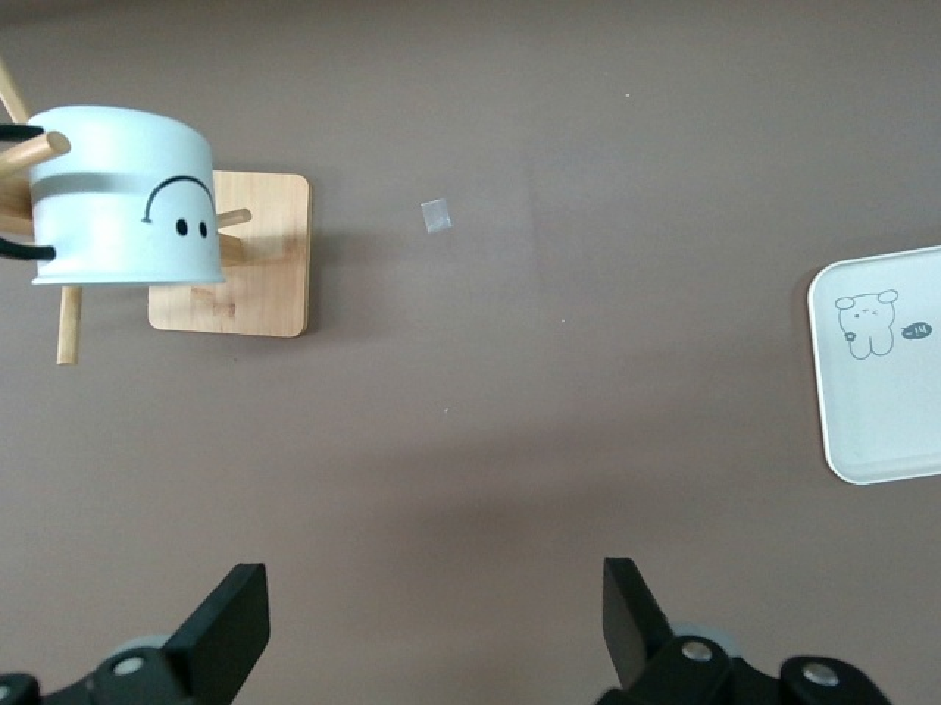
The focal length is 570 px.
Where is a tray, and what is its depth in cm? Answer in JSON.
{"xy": [874, 307], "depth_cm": 54.3}
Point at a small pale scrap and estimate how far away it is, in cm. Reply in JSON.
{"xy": [435, 213], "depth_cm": 55.9}
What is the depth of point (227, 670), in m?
0.13
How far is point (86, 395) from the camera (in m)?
0.59
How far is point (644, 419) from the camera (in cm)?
56.4
